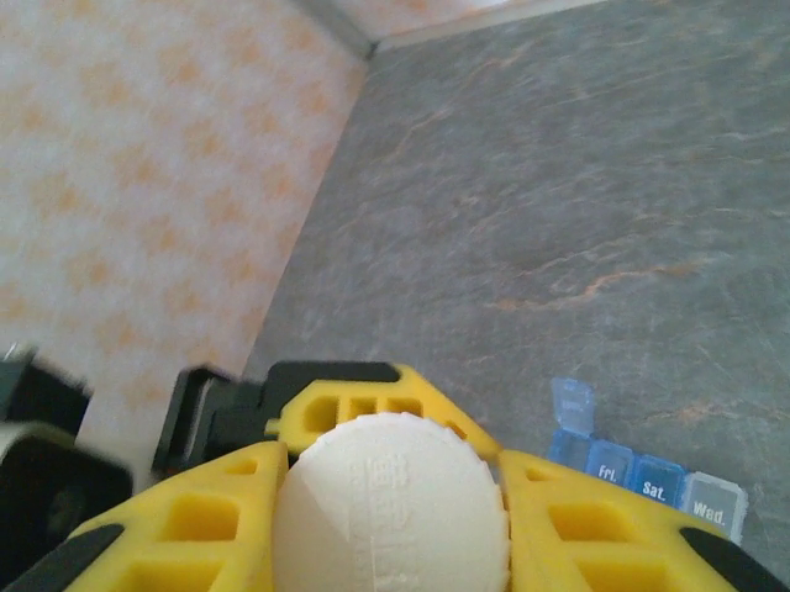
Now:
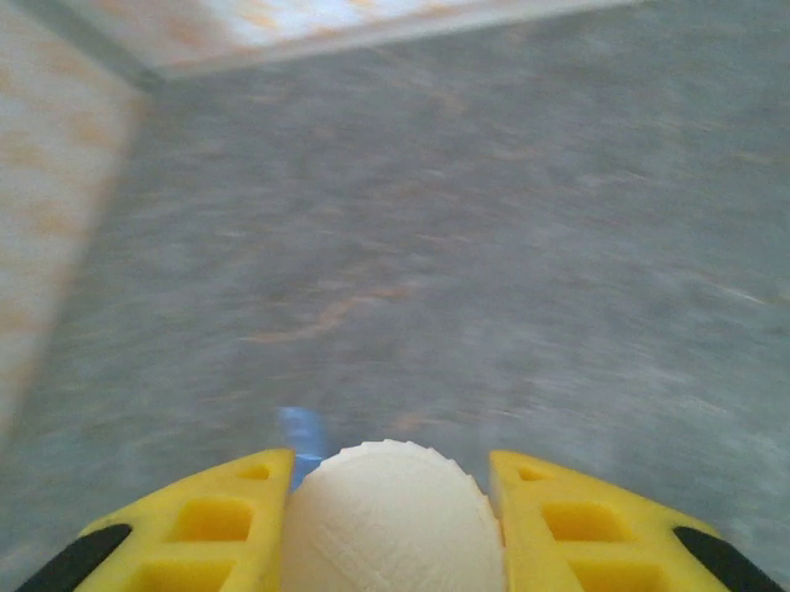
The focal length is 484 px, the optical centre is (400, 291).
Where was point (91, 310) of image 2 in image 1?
[319, 266]
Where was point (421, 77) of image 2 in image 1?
[714, 24]
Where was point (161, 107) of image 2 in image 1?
[384, 75]
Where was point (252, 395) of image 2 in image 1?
[496, 362]
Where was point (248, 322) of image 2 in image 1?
[490, 289]
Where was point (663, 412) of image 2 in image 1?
out of view
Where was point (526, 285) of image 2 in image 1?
out of view
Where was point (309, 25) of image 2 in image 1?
out of view
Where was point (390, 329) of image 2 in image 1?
[672, 309]
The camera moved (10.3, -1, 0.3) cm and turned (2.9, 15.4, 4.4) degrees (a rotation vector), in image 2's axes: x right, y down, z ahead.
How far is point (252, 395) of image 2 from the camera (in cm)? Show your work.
In image 1: (496, 362)
Lens distortion: small
With the camera's turn undone = (496, 362) rotated by (-2.9, -15.4, -4.4) degrees = (371, 383)
Parallax in x = 371 − 252 = 119 px
Pixels from centre = 371 − 400 = -29 px
Depth = (focal length × move right − pixels from centre × move ahead) ÷ parallax = (484 × 10.3 − (-29) × 0.3) ÷ 119 = (4985.2 − (-8.7)) ÷ 119 = 4993.9 ÷ 119 = 42.0 cm
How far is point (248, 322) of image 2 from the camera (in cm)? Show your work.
In image 1: (490, 289)
Lens distortion: small
With the camera's turn undone = (490, 289) rotated by (-2.9, -15.4, -4.4) degrees = (359, 312)
Parallax in x = 359 − 248 = 111 px
Pixels from centre = 359 − 400 = -41 px
Depth = (focal length × move right − pixels from centre × move ahead) ÷ parallax = (484 × 10.3 − (-41) × 0.3) ÷ 111 = (4985.2 − (-12.3)) ÷ 111 = 4997.5 ÷ 111 = 45.0 cm
